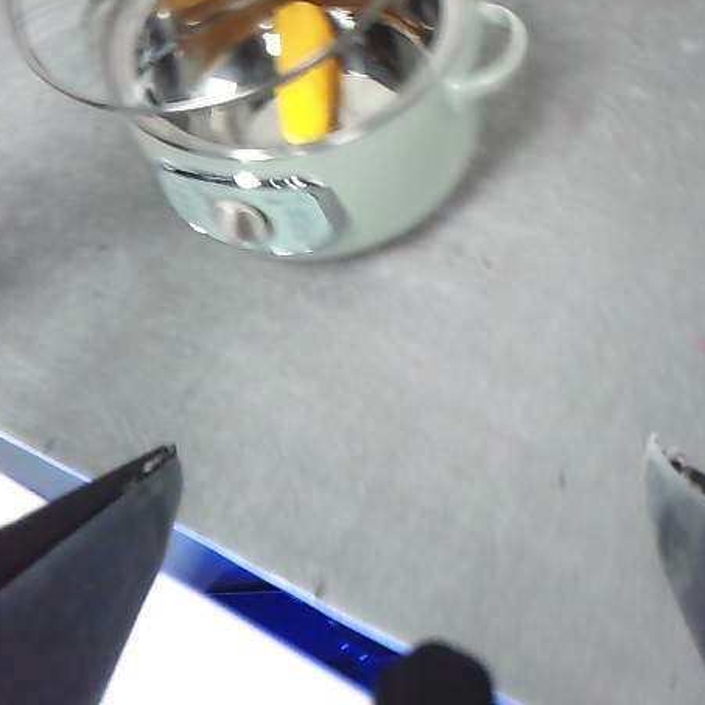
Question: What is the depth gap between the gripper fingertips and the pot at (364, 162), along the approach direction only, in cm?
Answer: About 31.8cm.

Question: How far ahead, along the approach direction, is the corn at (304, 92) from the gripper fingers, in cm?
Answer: The corn at (304, 92): 40.1cm.

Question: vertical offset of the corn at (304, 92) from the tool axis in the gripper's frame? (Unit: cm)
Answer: The gripper should go 4.9cm up.

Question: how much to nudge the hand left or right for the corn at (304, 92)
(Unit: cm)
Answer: Roughly 8.3cm left for the corn at (304, 92).

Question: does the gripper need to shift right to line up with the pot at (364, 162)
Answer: No

